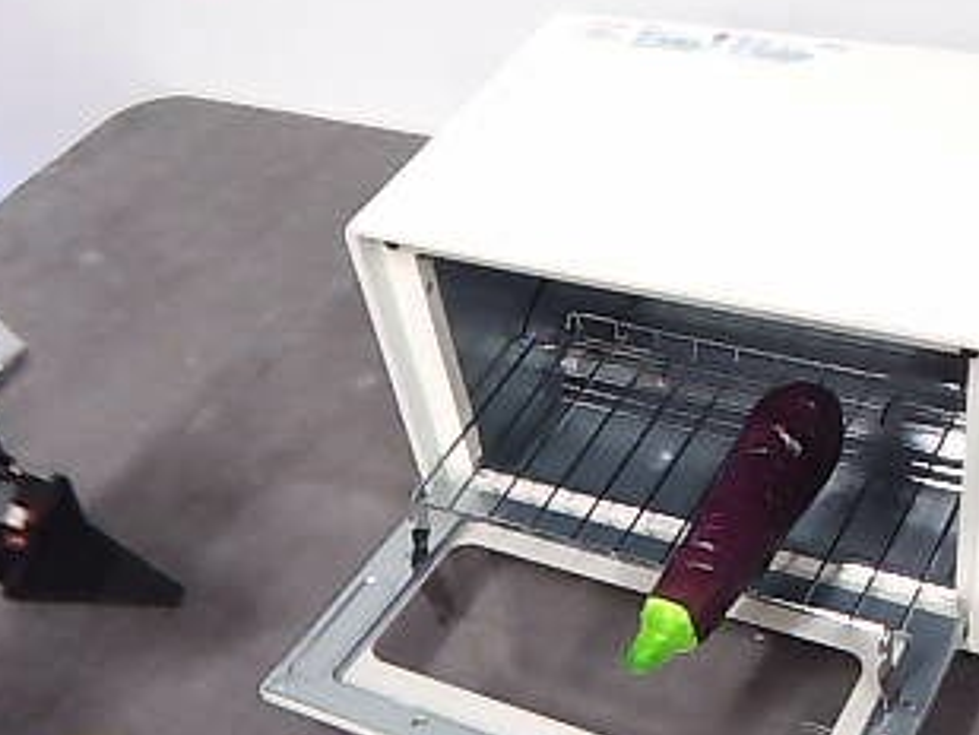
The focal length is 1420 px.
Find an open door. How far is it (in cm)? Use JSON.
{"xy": [603, 689], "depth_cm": 70.2}
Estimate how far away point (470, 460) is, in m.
0.746
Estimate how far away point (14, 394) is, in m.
0.934
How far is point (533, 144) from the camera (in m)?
0.674
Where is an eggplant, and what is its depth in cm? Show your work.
Location: (736, 514)
Edges: (697, 510), (772, 552)
Size in the image = sqrt((772 - 697)^2 + (552 - 510)^2) = 86 px
True size ≈ 3.7 cm
Depth = focal length * true size / size in the image = 1420 * 3.7 / 86 = 61.1 cm
